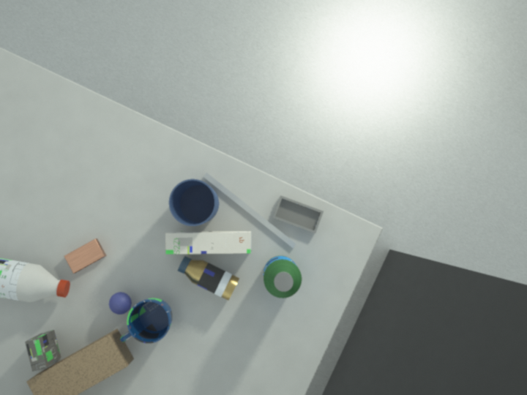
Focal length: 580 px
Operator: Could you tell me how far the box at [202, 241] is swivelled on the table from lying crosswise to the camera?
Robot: 1°
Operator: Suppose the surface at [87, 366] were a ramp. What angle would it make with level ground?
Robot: 0°
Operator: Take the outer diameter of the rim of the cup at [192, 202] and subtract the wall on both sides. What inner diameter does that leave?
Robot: 7cm
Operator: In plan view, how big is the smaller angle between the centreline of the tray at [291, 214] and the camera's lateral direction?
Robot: 20°
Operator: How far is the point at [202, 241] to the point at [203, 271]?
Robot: 6cm
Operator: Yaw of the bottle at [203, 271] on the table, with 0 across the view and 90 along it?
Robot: 26°
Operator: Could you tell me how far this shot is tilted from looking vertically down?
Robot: 2°
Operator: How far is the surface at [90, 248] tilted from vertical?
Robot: 90°
